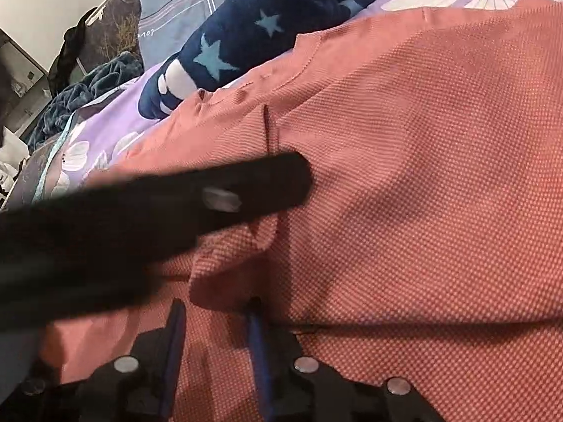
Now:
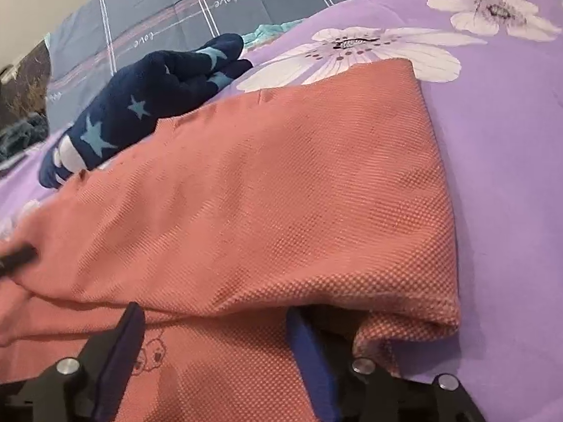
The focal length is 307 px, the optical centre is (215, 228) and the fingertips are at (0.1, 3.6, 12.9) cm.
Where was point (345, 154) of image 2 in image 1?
[558, 86]
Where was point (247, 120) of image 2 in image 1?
[418, 35]
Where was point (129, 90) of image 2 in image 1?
[257, 3]
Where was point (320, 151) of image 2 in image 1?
[524, 79]
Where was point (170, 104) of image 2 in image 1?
[307, 21]
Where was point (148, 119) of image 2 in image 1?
[281, 37]
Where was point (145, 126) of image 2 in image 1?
[276, 45]
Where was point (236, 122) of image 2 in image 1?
[403, 37]
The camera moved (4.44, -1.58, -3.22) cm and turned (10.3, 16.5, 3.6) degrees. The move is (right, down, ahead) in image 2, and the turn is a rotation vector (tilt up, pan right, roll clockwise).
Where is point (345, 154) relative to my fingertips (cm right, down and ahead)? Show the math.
In image 1: (558, 86)
Lens distortion: too large to triangulate
Estimated depth ≈ 12.9 cm
Right of the camera ≈ 6.0 cm
Down from the camera ≈ -3.4 cm
Offset = (right, down, depth) − fingertips = (6.0, -3.4, 12.9) − (0.1, 3.6, 12.9) = (5.9, -7.0, 0.0) cm
Is that point where the fingertips would close? no
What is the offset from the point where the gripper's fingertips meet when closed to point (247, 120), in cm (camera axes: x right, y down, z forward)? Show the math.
In image 1: (418, 35)
Lens distortion: too large to triangulate
Estimated depth ≈ 19.2 cm
Right of the camera ≈ 2.1 cm
Down from the camera ≈ -7.0 cm
Offset = (right, down, depth) − fingertips = (2.1, -7.0, 19.2) − (0.1, 3.6, 12.9) = (2.0, -10.6, 6.3) cm
Is that point where the fingertips would close? no
